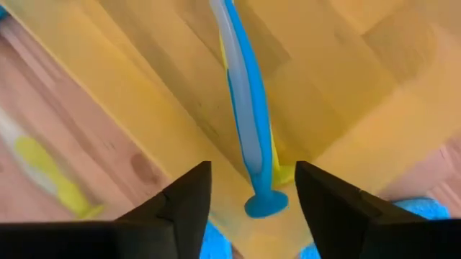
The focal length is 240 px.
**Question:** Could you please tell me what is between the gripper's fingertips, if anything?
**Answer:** The rounded end of a long, thin blue and pale grey object is between the fingertips.

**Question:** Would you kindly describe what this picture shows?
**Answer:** A blurry close-up shows a black two-fingered gripper around the end of a long blue and pale grey object over a yellowish wooden surface, with a yellow-green and white object off to the left.

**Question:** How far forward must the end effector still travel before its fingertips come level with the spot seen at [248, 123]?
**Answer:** around 2.6 centimeters

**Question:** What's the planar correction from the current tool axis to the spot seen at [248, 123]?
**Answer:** left: 0.3 centimeters; up: 1.3 centimeters

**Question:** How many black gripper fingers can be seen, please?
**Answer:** Two black fingers

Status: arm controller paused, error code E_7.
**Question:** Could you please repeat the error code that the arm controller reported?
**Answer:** E_7

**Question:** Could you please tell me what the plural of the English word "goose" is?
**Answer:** The plural of "goose" is "geese".

